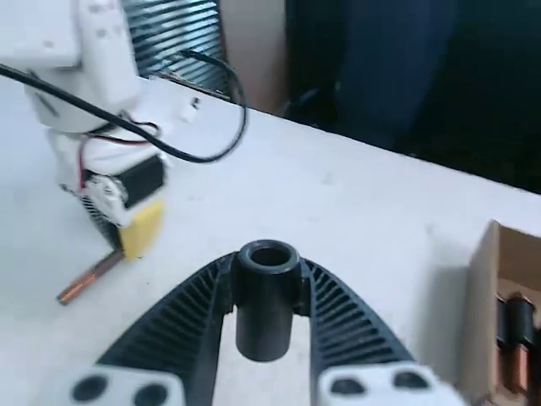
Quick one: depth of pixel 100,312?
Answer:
The distance from the camera to pixel 100,312 is 26.4 cm.
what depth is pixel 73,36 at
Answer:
The range from the camera to pixel 73,36 is 17.6 cm.
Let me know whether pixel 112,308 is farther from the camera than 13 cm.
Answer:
yes
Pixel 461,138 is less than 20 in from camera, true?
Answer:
no
